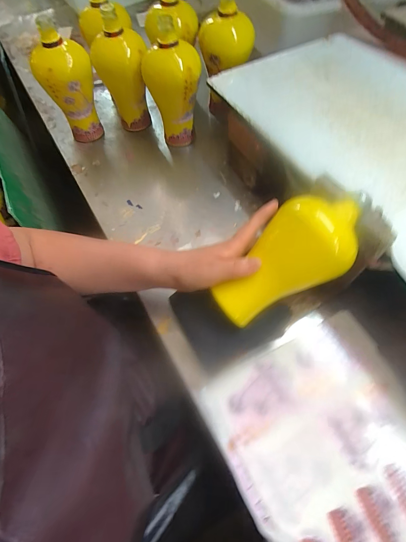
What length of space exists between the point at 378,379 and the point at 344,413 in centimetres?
7.1

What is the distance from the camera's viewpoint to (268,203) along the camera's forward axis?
1.182 ft

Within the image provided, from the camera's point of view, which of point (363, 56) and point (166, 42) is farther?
point (363, 56)

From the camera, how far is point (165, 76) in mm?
494

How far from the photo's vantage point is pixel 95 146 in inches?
24.83

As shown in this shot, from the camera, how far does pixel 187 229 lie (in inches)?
20.85

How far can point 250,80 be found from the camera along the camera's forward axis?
21.98 inches

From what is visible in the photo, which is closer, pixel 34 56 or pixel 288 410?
pixel 288 410

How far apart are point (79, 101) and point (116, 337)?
1.562 ft

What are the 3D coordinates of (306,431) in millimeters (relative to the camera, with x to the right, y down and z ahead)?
(133, 207, 367)

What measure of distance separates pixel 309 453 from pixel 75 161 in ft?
2.18

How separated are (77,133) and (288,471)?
0.71m

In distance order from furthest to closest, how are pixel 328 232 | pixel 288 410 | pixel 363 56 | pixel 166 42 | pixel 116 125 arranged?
1. pixel 116 125
2. pixel 363 56
3. pixel 166 42
4. pixel 288 410
5. pixel 328 232

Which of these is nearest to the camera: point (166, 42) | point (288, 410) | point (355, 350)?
point (288, 410)

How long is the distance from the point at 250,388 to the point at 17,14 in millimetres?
1235

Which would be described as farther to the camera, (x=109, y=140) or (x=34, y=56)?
(x=109, y=140)

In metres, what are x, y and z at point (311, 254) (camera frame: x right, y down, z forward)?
(0.125, -0.019, 0.331)

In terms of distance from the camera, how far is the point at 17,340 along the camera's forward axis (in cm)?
21.9

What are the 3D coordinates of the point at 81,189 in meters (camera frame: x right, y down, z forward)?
(-0.245, -0.164, 0.568)

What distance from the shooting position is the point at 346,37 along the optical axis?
577 millimetres

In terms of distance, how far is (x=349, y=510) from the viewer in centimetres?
33.3

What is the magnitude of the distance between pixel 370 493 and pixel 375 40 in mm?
759

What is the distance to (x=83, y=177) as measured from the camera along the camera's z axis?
578 millimetres
